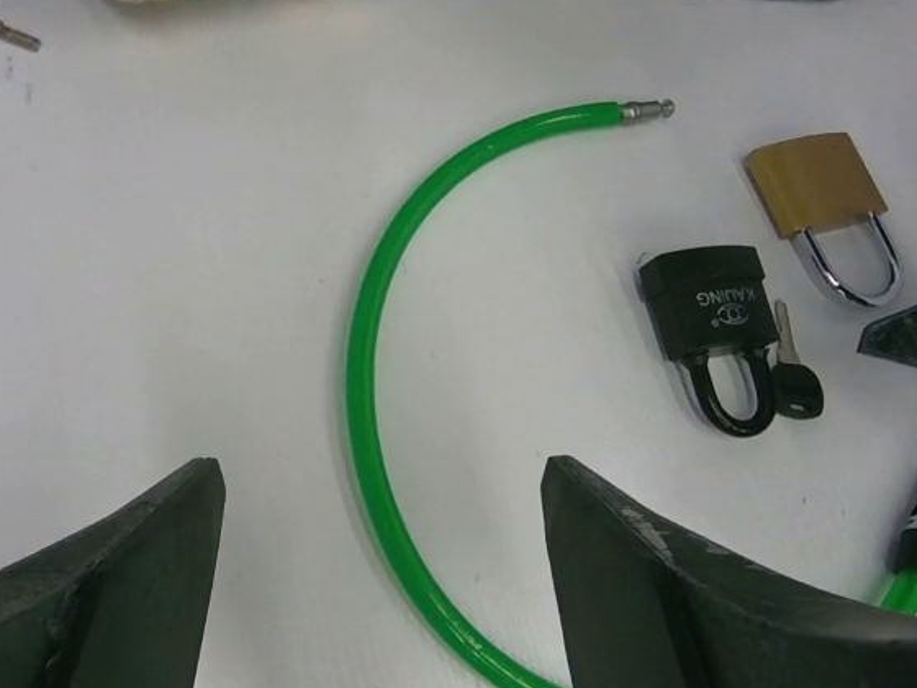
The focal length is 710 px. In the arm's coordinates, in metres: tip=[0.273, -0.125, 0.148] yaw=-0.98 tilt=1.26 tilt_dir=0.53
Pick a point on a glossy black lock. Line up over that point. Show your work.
Glossy black lock: at (701, 282)
Going straight down, the gripper lands at: (323, 556)
Error right in the image ≈ 0.165 m
Error up in the image ≈ 0.122 m
Image right, in the arm's axes = (cos(yaw), sin(yaw)) = (cos(-0.98), sin(-0.98)) = (0.557, -0.830)
Image up, in the arm's axes = (-sin(yaw), cos(yaw)) = (0.830, 0.557)
Move = error right × image right + error up × image up = 0.165 × (0.557, -0.830) + 0.122 × (0.830, 0.557) = (0.193, -0.069) m
Target = tip + move = (0.273, -0.125) + (0.193, -0.069) = (0.466, -0.194) m
Distance to move = √(0.193² + (-0.069)²) = 0.205 m
Lined up before moving (within 0.02 m)? 0.205 ≥ 0.02, so no
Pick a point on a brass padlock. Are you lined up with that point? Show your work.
Brass padlock: at (808, 169)
Going straight down, the gripper lands at: (323, 556)
Error right in the image ≈ 0.250 m
Error up in the image ≈ 0.204 m
Image right, in the arm's axes = (cos(yaw), sin(yaw)) = (cos(-0.98), sin(-0.98)) = (0.557, -0.830)
Image up, in the arm's axes = (-sin(yaw), cos(yaw)) = (0.830, 0.557)
Move = error right × image right + error up × image up = 0.250 × (0.557, -0.830) + 0.204 × (0.830, 0.557) = (0.309, -0.094) m
Target = tip + move = (0.273, -0.125) + (0.309, -0.094) = (0.582, -0.219) m
Distance to move = √(0.309² + (-0.094)²) = 0.323 m
Lined up (within 0.02 m)? 0.323 ≥ 0.02, so no
